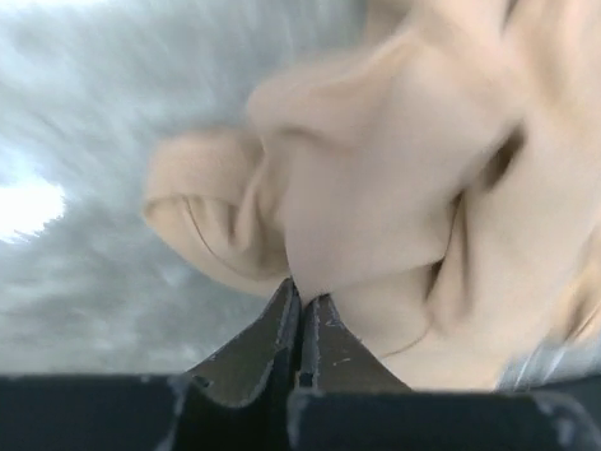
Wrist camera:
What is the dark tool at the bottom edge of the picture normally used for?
It is a gripper, used for grasping and picking things up.
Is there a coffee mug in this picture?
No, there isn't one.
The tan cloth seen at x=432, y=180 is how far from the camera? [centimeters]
~19 cm
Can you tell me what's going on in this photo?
A dark two-fingered gripper is at a crumpled piece of tan fabric lying on a shiny grey surface.
